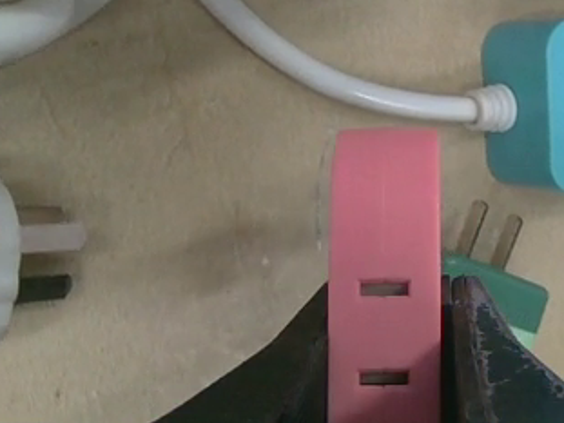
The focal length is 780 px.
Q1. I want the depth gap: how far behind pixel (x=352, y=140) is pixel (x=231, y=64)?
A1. Pixel (x=231, y=64) sits 0.082 meters further back.

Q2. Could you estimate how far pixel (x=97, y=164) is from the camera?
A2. Depth: 0.194 meters.

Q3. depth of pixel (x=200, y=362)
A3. About 0.210 meters.

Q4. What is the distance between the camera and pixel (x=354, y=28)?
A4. It's 0.208 meters away.

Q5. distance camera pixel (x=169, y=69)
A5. Its depth is about 0.196 meters.

